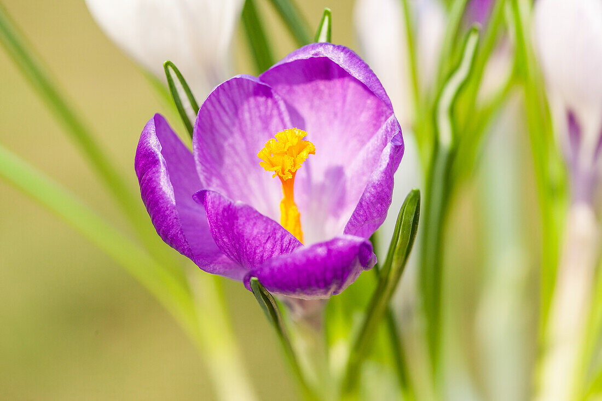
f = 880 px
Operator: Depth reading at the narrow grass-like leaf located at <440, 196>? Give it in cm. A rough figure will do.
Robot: Around 18 centimetres
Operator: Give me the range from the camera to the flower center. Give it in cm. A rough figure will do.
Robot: Around 16 centimetres
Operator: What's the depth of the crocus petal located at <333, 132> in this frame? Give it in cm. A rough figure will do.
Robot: Around 16 centimetres
